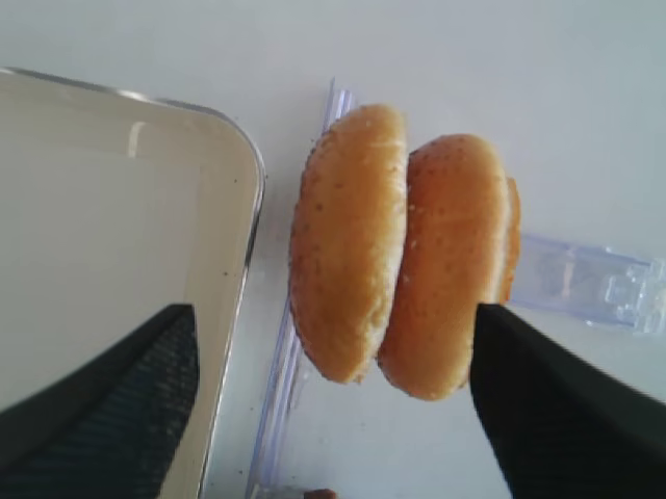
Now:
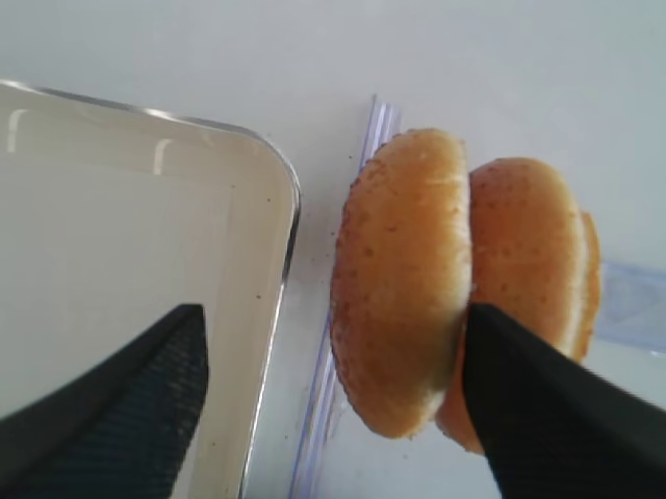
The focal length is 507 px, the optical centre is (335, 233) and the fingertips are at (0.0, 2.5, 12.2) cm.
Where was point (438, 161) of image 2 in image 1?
[381, 128]
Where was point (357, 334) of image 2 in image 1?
[309, 282]
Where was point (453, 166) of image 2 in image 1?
[394, 133]
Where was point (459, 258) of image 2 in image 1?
[395, 208]
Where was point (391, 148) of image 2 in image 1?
[343, 120]
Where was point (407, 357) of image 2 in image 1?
[350, 296]
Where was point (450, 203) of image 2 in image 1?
[389, 163]
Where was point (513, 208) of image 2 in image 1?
[449, 174]
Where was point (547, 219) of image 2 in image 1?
[476, 182]
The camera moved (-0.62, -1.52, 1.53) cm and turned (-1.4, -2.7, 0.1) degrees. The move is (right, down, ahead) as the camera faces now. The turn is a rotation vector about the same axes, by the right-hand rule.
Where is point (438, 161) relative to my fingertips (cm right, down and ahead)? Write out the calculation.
Match in image 1: (381, 128)
Lens distortion: small
Without the rotation = (381, 128) rotated by (1.4, 2.7, -0.1) degrees = (405, 114)
Disparity in y = 114 - 161 = -47 px
Pixels from centre = 114 - 233 = -119 px
Depth = (focal length × move down - pixels from centre × move ahead) / disparity = (507 × (-1.52) - (-119) × 1.53) / (-47) = (-770.64 - (-182.07)) / (-47) = -588.57 / (-47) = 12.5 cm
Right of the camera = (x - centre x) × depth / focal length = (438 - 335) × 12.5 / 507 = 2.5 cm
Down from the camera = (y - centre y) × depth / focal length = (161 - 233) × 12.5 / 507 = -1.8 cm
From the fingertips = (right, down, depth) - fingertips = (2.5, -1.8, 12.5) - (0.0, 2.5, 12.2) = (2.5, -4.3, 0.3) cm
Between the fingers? no
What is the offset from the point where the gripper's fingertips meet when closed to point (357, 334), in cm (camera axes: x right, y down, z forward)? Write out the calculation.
Match in image 1: (309, 282)
Lens distortion: small
Without the rotation = (309, 282) rotated by (1.4, 2.7, -0.1) degrees = (333, 269)
Disparity in y = 269 - 334 = -65 px
Pixels from centre = 269 - 233 = 36 px
Depth = (focal length × move down - pixels from centre × move ahead) / disparity = (507 × (-1.52) - 36 × 1.53) / (-65) = (-770.64 - 55.08) / (-65) = -825.72 / (-65) = 12.7 cm
Right of the camera = (x - centre x) × depth / focal length = (357 - 335) × 12.7 / 507 = 0.6 cm
Down from the camera = (y - centre y) × depth / focal length = (334 - 233) × 12.7 / 507 = 2.5 cm
From the fingertips = (right, down, depth) - fingertips = (0.6, 2.5, 12.7) - (0.0, 2.5, 12.2) = (0.6, 0.0, 0.5) cm
Between the fingers? yes
